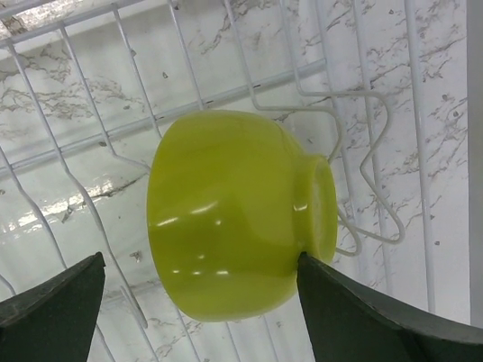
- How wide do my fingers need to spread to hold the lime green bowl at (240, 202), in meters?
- Roughly 0.085 m
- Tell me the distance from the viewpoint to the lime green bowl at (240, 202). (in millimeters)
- Roughly 139 mm
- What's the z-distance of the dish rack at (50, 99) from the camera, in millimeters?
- Roughly 219 mm
